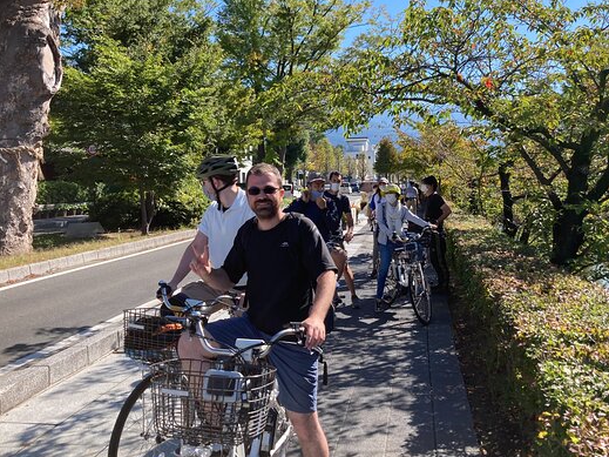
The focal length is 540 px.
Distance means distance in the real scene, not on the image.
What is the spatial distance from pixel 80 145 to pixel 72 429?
15.3m

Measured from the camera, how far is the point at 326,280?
2.62 meters

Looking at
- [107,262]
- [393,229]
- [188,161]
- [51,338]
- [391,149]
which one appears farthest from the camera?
[391,149]

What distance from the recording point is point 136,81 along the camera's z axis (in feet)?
55.7

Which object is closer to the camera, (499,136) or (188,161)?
(499,136)

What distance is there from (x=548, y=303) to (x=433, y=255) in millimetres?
4720

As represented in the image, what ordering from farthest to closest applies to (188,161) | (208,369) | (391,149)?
(391,149) → (188,161) → (208,369)

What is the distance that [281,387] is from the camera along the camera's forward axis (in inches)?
104

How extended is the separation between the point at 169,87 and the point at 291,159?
42539 mm

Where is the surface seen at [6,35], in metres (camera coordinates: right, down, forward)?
(-6.44, -4.17, 11.99)

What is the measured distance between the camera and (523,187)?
8.90m

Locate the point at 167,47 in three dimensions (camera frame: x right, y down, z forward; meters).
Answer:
(-6.68, -8.83, 26.58)

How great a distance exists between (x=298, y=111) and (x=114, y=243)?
8.57 metres

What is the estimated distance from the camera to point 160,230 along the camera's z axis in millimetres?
20851

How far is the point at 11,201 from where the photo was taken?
41.2 ft

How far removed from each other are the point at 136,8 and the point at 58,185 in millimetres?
10922

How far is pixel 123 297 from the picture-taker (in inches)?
349

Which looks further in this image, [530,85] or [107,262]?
[107,262]

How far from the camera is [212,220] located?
12.7ft

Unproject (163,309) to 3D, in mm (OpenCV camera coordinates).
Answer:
(-761, 438, 2972)

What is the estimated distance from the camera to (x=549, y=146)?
644cm

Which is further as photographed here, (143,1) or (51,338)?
(143,1)

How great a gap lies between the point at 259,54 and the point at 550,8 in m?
25.1
